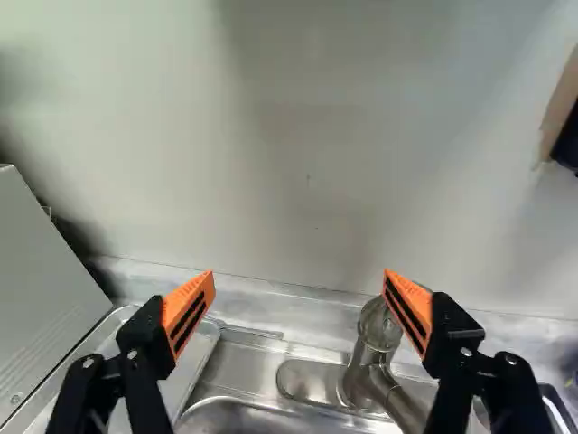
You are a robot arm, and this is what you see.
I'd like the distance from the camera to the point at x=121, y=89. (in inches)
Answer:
Roughly 10.0 inches from the viewpoint.
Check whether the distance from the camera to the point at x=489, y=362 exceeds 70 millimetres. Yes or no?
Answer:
yes
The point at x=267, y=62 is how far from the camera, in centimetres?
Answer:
I'd estimate 21.4 centimetres.
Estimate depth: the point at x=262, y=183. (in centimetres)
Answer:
The point at x=262, y=183 sits about 29.0 centimetres away.
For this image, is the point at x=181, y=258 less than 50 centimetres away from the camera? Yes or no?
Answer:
yes
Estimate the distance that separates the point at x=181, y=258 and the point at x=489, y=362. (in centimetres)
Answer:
43.5 centimetres or so.
